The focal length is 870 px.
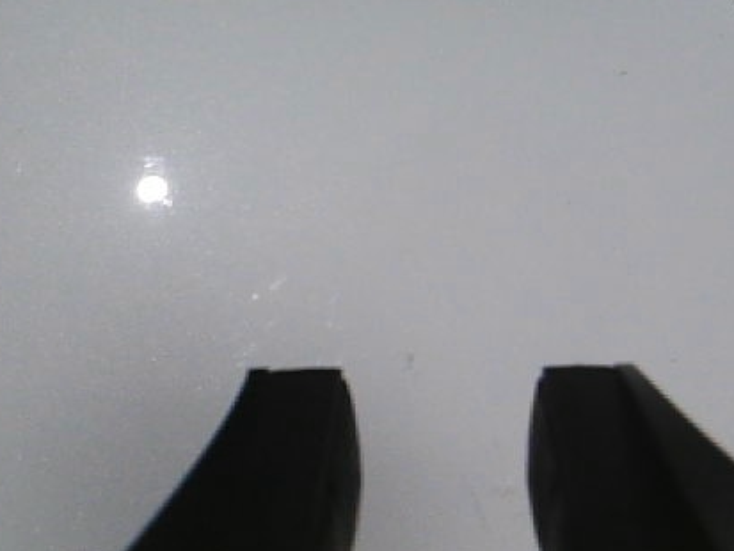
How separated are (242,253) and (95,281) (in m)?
0.06

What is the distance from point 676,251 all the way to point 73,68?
28.7 cm

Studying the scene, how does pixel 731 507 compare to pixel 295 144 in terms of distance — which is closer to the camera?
pixel 731 507

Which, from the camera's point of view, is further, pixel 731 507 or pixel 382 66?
pixel 382 66

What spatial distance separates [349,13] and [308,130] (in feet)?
0.25

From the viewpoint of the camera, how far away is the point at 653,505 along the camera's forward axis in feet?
0.29

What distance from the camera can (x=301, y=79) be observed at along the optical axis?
1.356 feet

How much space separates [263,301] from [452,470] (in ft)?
0.33

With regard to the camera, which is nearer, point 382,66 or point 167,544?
point 167,544

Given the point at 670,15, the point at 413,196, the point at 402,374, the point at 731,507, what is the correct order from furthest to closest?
the point at 670,15, the point at 413,196, the point at 402,374, the point at 731,507

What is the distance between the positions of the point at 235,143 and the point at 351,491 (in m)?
0.31

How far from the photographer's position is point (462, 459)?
336 mm

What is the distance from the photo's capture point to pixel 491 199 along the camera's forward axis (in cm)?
38.8

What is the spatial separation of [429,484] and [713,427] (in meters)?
0.12

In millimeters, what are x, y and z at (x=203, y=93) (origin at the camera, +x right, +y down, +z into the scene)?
(-76, -85, 407)

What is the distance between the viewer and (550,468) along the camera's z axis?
3.94 inches

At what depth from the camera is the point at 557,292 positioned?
1.210 feet

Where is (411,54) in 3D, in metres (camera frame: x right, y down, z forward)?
(0.022, -0.109, 0.424)

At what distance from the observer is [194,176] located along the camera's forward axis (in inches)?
15.23

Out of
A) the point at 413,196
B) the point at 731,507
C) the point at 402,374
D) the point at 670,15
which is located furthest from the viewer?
the point at 670,15

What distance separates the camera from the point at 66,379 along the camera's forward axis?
0.34 m

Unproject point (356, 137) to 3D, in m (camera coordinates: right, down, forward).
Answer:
(-0.005, -0.063, 0.400)

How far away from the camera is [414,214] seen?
0.38 m
